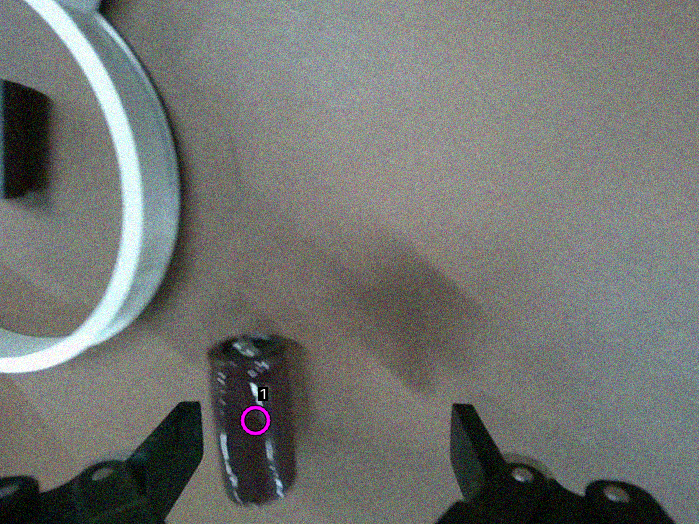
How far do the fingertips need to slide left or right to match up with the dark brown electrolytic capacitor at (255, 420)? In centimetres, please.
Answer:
left: 2.6
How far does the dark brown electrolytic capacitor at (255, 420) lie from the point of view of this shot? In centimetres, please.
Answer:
15.5
